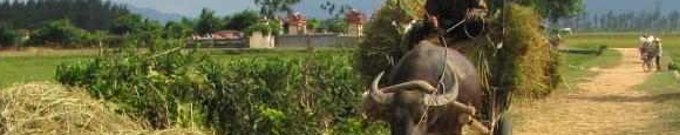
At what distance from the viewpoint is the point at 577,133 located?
1370cm

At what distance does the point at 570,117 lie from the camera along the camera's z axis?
52.8 ft

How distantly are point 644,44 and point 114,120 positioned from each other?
3057 centimetres

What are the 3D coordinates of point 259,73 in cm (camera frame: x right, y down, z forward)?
(-87, 6, 1003)

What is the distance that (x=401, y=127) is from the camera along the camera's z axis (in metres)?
6.12

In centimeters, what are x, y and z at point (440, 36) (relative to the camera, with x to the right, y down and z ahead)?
(82, -25, 766)

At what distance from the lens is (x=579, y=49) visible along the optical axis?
65.4 metres

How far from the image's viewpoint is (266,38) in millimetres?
64079

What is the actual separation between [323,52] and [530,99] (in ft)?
11.5

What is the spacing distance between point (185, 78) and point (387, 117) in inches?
112

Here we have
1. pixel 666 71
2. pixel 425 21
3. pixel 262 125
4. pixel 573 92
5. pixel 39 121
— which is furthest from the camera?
pixel 666 71

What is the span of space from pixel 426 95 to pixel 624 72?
93.7 feet

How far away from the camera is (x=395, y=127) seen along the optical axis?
20.4ft

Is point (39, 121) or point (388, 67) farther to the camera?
point (388, 67)

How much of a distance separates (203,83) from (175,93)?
460mm

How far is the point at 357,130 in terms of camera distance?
11.1 meters

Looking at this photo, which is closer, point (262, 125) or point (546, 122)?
point (262, 125)

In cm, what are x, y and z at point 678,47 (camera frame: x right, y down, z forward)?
(2682, -159, 7474)

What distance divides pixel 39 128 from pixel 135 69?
2149mm

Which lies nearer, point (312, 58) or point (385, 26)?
point (385, 26)

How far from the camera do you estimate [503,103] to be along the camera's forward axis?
8.53m

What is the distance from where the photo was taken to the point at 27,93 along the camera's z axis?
252 inches

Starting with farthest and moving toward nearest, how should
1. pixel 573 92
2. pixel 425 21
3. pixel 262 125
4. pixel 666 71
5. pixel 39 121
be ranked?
pixel 666 71 → pixel 573 92 → pixel 262 125 → pixel 425 21 → pixel 39 121
